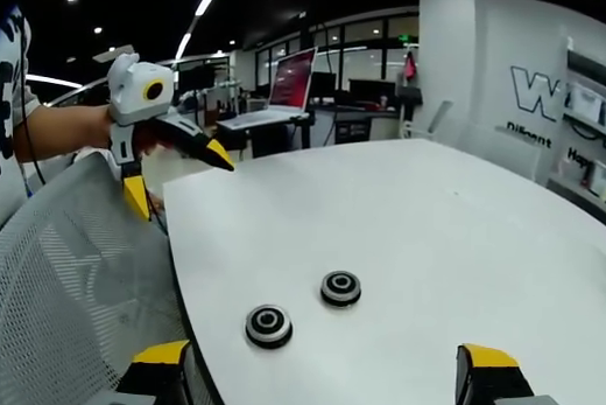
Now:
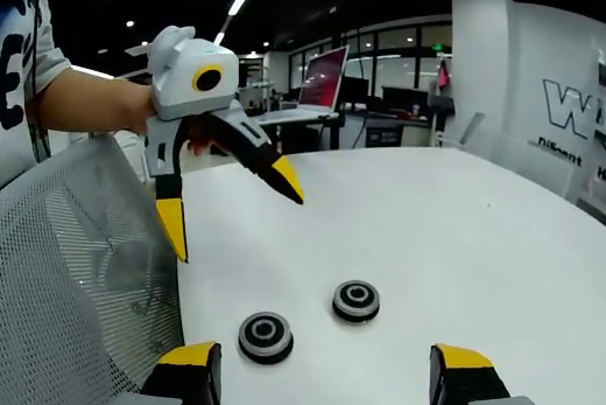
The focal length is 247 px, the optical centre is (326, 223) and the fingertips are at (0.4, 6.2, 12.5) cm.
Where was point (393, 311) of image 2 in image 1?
[375, 296]
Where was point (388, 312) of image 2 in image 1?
[370, 296]
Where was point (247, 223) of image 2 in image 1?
[230, 226]
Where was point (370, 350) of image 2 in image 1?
[357, 331]
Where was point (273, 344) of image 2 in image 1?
[276, 331]
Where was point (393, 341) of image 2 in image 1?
[377, 322]
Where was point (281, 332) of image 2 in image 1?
[282, 320]
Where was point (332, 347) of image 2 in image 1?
[325, 330]
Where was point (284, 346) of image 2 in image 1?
[286, 332]
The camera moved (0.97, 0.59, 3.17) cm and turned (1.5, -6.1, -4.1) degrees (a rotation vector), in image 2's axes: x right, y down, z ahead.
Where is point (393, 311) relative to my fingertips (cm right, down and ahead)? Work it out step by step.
Match in image 1: (375, 296)
Lens distortion: small
Without the rotation = (375, 296) rotated by (-1.5, 6.1, 4.1) degrees = (398, 310)
Shift in x = 398 - 393 = 5 px, too small to triangulate
Depth ~ 22.2 cm
Right of the camera ~ 6.5 cm
Down from the camera ~ 8.5 cm
From the fingertips = (right, down, depth) - fingertips = (6.5, 8.5, 22.2) - (0.4, 6.2, 12.5) = (6.1, 2.3, 9.7) cm
Between the fingers? no
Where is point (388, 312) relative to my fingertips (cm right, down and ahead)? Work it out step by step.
Match in image 1: (370, 296)
Lens distortion: small
Without the rotation = (370, 296) rotated by (-1.5, 6.1, 4.1) degrees = (392, 309)
Shift in x = 392 - 388 = 4 px, too small to triangulate
Depth ~ 22.1 cm
Right of the camera ~ 6.0 cm
Down from the camera ~ 8.5 cm
From the fingertips = (right, down, depth) - fingertips = (6.0, 8.5, 22.1) - (0.4, 6.2, 12.5) = (5.6, 2.3, 9.6) cm
Between the fingers? no
